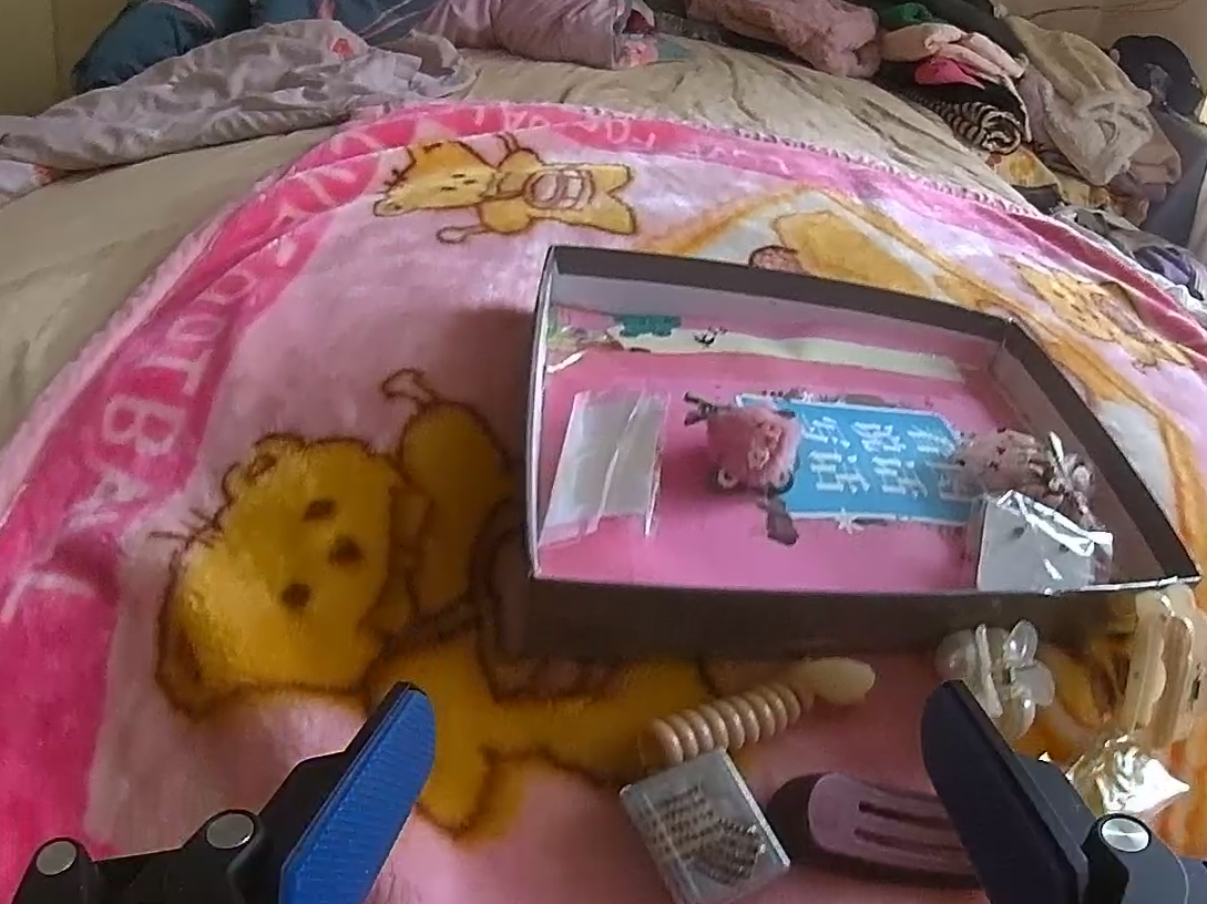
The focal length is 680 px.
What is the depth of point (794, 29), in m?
1.318
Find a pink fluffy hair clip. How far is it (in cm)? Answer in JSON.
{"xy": [752, 442], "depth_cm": 26.6}
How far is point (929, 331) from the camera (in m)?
0.401
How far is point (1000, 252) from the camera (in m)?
0.631
